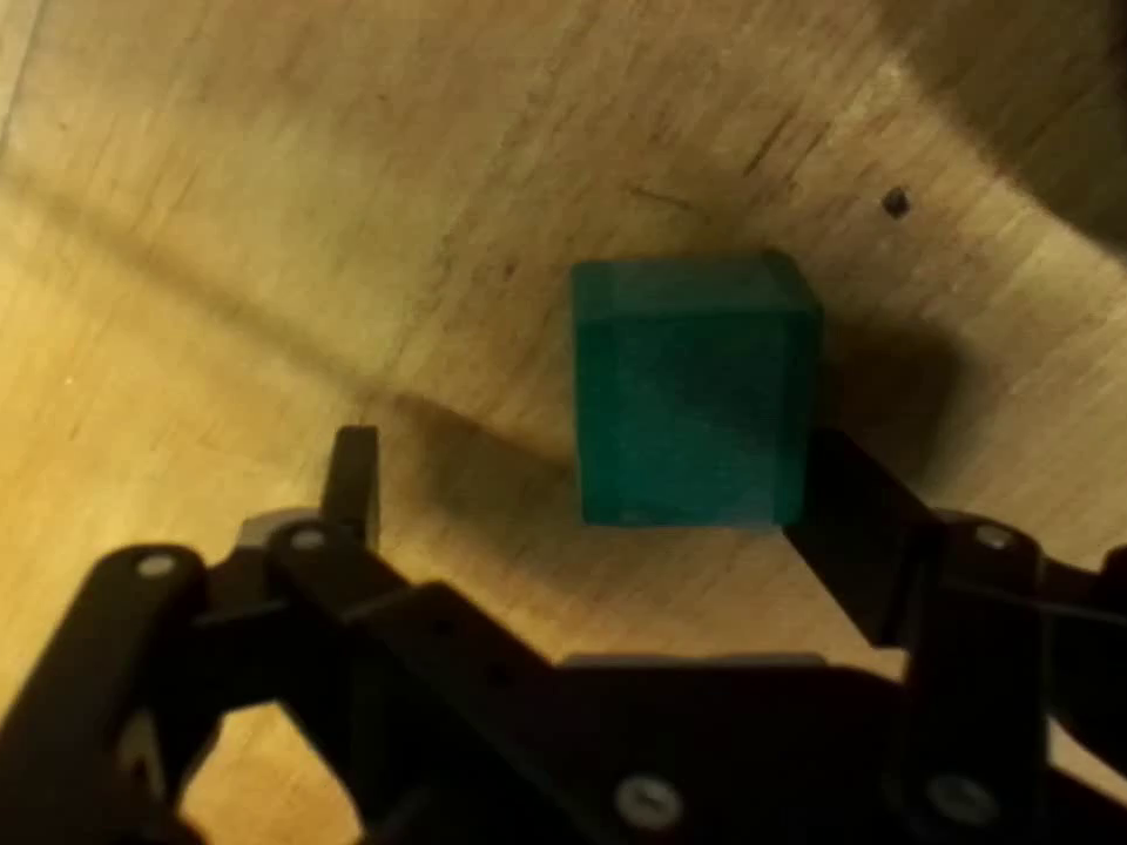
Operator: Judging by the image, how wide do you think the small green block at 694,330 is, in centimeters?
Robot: 4.1 centimeters
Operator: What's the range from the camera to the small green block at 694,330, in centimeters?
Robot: 15.0 centimeters
